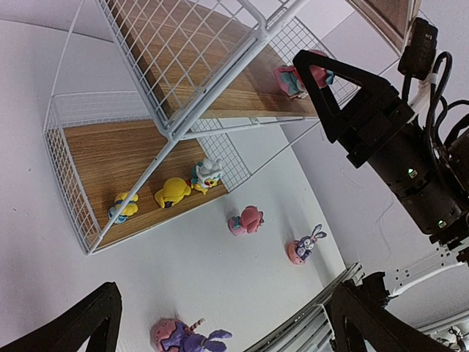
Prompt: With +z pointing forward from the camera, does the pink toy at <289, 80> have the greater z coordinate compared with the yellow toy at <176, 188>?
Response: No.

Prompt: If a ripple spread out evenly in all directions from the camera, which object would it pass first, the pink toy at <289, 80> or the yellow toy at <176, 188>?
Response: The pink toy.

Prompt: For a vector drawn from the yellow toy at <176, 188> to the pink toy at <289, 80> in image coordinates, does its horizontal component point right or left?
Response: Right.

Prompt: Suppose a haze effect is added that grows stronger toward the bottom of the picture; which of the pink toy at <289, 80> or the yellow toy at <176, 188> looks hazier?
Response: The yellow toy.

